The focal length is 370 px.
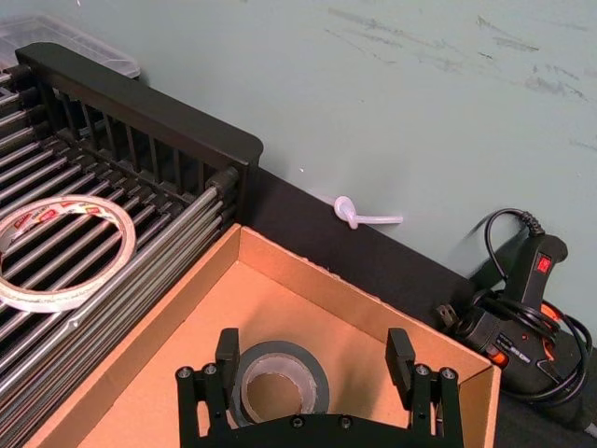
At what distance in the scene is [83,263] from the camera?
25.5 centimetres

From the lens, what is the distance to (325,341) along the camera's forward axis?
0.871 feet

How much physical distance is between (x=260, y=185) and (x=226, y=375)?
23.6 centimetres

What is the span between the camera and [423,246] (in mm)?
346

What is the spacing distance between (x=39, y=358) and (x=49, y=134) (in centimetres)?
25.3

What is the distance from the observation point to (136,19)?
1.155ft

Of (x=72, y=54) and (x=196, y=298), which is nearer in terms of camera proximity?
(x=196, y=298)

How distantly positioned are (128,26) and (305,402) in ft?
1.251

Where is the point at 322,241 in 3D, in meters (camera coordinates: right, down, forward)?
(0.019, 0.011, 0.330)

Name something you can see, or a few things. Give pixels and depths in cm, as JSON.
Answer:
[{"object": "silver tape", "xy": [280, 381], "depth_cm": 24.0}]

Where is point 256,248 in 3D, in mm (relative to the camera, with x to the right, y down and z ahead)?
(-34, 15, 278)

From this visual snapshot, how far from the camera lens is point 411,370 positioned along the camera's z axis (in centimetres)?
16.0

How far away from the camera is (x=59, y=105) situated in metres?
0.319

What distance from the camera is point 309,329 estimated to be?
269mm

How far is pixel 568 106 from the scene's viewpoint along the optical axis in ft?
0.740

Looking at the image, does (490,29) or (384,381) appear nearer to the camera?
(490,29)

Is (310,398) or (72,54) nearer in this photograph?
(310,398)
